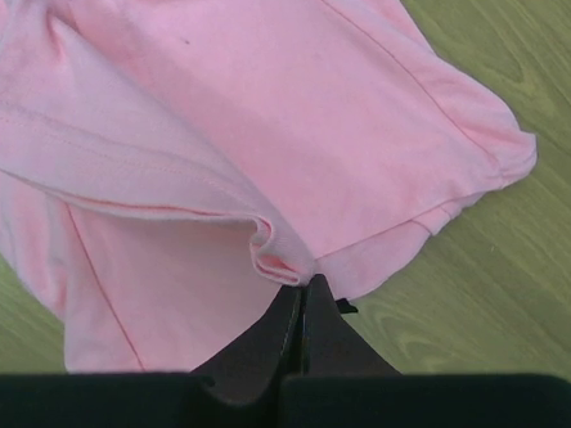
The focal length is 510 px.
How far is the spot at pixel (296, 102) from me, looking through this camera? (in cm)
27.4 cm.
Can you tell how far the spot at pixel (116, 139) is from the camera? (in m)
0.235 m.
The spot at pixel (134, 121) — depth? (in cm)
23.9 cm.
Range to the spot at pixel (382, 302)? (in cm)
28.8 cm.
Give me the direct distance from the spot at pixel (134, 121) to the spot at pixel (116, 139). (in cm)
1.2 cm.
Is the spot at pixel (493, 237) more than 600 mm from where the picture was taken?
No.
